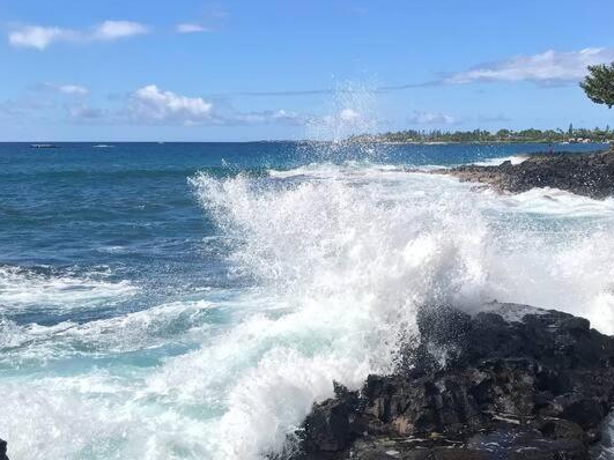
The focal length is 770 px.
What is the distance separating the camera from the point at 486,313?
1350cm

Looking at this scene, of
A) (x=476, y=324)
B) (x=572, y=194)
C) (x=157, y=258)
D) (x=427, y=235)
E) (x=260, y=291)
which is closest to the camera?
(x=476, y=324)

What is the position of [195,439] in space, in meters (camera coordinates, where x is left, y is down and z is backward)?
(1.53, 2.91, -10.66)

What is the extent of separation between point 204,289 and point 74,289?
3648 mm

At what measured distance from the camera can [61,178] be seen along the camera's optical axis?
7050cm

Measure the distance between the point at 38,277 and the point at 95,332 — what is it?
25.9 ft

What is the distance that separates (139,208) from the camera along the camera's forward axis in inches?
1748

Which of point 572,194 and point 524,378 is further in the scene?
point 572,194

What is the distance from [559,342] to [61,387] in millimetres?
8216

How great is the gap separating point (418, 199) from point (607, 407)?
22599 mm

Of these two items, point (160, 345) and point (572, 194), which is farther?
point (572, 194)

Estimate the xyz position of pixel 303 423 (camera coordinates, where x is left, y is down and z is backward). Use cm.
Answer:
(5, 276, -1082)

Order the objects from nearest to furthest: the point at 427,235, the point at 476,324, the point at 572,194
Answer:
the point at 476,324
the point at 427,235
the point at 572,194

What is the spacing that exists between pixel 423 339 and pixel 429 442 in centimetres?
312

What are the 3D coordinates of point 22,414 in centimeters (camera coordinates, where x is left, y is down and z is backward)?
(396, 259, -1102)

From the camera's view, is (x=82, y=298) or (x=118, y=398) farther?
(x=82, y=298)

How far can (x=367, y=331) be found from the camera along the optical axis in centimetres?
1349

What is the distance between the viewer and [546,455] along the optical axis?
29.5 feet

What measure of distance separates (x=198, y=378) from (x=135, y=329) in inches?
158

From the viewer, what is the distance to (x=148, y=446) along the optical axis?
34.5ft

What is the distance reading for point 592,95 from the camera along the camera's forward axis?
204ft

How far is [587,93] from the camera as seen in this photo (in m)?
62.5

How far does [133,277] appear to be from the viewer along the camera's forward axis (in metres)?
23.1
